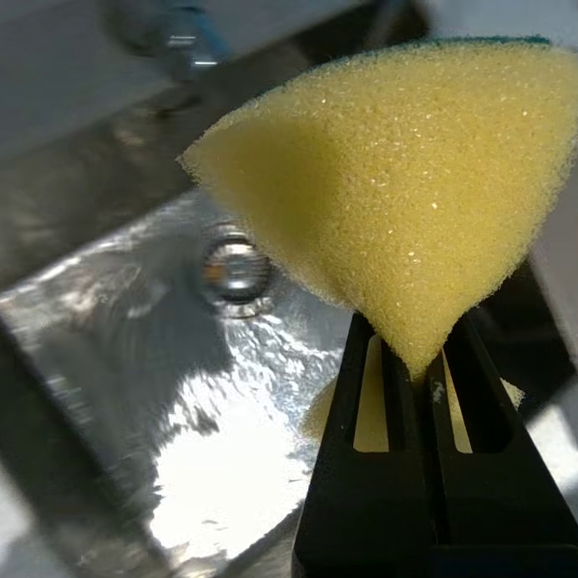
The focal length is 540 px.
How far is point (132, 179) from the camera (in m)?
0.513
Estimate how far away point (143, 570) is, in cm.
45.8
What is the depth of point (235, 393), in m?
0.589
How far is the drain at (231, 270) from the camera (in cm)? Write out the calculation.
Real size ≈ 7.8 cm
Opposite edges: (202, 267), (271, 275)
Apparent size = √((271 − 202)² + (275 − 267)²) = 69 px
Depth = focal length × real size / apparent size = 540 × 7.8 / 69 = 61.0 cm
